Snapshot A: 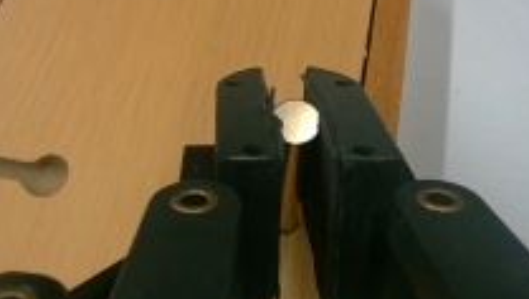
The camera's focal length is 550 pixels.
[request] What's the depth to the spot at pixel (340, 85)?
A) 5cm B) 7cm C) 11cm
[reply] C
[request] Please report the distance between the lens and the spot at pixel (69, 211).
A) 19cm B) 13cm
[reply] B
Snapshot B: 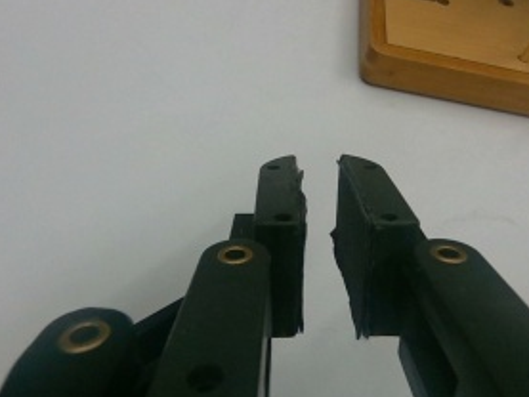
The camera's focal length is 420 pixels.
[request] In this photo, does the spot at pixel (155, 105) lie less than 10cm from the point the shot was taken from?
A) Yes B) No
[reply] B
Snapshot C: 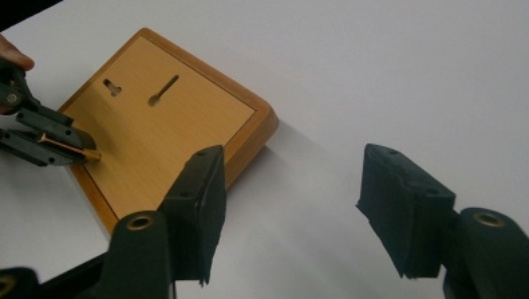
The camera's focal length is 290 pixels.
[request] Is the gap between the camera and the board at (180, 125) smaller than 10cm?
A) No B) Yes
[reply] A
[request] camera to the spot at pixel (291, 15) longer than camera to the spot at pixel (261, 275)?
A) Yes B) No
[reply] A
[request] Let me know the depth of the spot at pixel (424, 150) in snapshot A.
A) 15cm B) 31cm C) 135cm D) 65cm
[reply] A
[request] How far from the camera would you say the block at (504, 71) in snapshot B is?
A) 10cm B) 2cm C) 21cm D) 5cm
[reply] C
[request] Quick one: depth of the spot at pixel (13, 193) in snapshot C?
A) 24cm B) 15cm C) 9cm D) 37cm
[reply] A
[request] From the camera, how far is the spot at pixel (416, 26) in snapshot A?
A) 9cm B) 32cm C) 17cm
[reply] C
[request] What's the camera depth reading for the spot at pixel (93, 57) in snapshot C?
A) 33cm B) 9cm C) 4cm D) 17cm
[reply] A
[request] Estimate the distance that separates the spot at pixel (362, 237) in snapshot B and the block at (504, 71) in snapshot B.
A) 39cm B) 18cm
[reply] B
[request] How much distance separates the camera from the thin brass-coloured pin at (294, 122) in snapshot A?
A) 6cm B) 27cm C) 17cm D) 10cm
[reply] D
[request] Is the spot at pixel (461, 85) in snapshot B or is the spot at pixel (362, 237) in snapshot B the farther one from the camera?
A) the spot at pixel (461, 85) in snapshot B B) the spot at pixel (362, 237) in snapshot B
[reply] A
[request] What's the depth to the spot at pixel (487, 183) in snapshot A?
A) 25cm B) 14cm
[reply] B
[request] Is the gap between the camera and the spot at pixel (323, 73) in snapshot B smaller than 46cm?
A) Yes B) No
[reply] A
